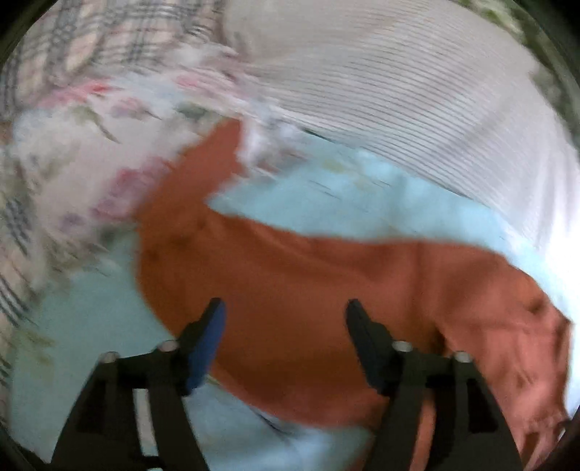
Prompt: Is a light blue floral sheet visible? (yes/no)
Response: Yes.

Prompt: For this image, determine the depth of the rust-orange knit sweater at pixel [326, 283]. In mm, please. If something is missing from the image, reply "can't see it".
Response: 183

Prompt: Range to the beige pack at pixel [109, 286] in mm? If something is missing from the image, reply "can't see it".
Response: can't see it

